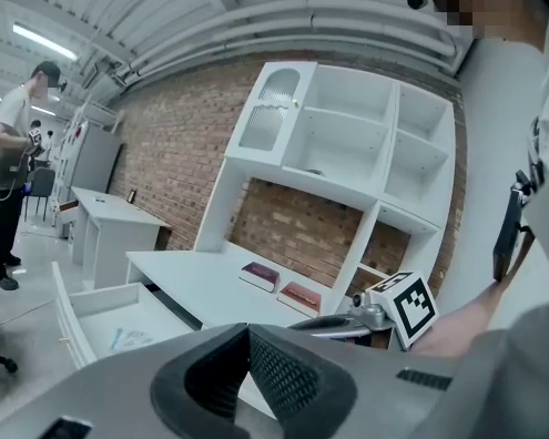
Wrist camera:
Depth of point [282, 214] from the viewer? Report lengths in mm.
The camera sees point [282, 214] at a depth of 1013mm.

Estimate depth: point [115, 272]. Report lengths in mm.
Looking through the camera, point [115, 272] is about 832mm away.

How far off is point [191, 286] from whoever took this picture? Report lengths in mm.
The photo places point [191, 286] at a depth of 451mm.

